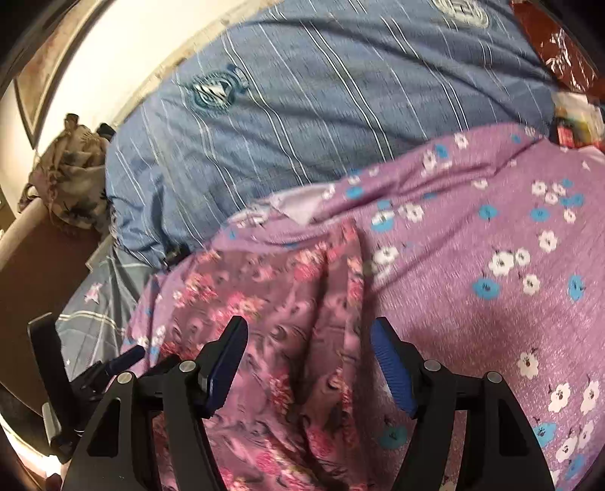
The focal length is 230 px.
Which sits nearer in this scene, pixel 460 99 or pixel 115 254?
pixel 460 99

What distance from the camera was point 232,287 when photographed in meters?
0.24

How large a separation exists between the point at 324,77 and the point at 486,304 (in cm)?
38.7

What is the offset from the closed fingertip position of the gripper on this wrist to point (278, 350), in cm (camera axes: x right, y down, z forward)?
(-2.1, 2.6, 2.0)

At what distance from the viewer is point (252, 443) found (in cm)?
10.7

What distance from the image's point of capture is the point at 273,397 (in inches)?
4.84

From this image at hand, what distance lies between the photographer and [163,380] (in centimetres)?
6.2

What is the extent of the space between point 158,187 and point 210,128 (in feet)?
0.69

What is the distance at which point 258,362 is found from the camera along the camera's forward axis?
15.1 centimetres

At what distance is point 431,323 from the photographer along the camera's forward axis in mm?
147

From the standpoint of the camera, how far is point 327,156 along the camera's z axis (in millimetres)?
358

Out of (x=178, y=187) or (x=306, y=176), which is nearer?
(x=306, y=176)

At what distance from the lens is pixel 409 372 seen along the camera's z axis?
0.07m

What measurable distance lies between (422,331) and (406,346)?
2.93 inches

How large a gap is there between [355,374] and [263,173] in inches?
14.37

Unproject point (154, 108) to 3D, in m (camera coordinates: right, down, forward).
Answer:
(-0.369, -0.362, 0.378)

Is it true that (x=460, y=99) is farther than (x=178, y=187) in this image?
No

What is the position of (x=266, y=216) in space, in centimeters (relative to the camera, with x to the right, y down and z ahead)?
(-7.0, -7.2, 38.5)

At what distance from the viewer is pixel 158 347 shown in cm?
29.0

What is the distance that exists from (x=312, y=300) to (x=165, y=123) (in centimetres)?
50.9

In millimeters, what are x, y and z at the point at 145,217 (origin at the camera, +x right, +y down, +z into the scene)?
(-412, -106, 478)

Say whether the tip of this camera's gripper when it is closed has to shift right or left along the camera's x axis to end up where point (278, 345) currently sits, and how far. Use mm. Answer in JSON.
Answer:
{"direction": "left", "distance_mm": 21}

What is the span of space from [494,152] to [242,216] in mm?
438

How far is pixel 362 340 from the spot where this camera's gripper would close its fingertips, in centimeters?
5.9

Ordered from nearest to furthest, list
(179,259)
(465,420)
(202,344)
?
(465,420), (202,344), (179,259)

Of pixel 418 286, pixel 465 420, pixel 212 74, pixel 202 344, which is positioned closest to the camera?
pixel 465 420

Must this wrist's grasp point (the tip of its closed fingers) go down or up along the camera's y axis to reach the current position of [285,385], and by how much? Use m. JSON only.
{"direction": "down", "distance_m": 0.040}
